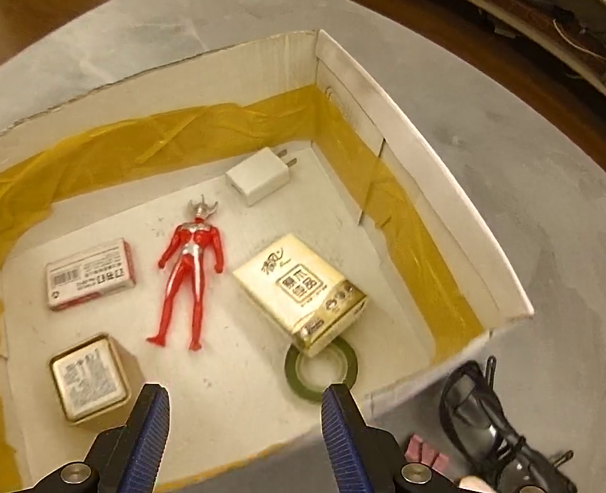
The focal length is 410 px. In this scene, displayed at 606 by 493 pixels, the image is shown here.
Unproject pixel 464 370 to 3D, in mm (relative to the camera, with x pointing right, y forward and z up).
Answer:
(109, 246, -78)

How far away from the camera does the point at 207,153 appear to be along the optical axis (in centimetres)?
30.8

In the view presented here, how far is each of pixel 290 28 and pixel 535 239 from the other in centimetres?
36.9

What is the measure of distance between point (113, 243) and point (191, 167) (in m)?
0.086

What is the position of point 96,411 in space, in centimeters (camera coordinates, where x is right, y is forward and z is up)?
(-11.3, 19.3, -9.1)

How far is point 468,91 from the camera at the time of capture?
16.76 inches

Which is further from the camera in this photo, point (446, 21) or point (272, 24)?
point (446, 21)

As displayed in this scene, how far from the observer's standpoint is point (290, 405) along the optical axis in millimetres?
250

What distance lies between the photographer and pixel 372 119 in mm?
239

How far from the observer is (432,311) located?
0.249m

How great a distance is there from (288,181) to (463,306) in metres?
0.177

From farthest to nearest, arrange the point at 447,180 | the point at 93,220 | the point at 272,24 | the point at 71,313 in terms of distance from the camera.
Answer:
the point at 272,24 > the point at 93,220 > the point at 71,313 > the point at 447,180

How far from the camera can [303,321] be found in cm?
24.3

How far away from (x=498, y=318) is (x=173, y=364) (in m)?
0.204

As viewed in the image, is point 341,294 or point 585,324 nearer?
point 341,294

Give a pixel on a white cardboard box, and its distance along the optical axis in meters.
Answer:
(440, 181), 0.201 meters

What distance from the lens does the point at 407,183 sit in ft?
0.760

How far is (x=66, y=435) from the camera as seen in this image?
226 millimetres
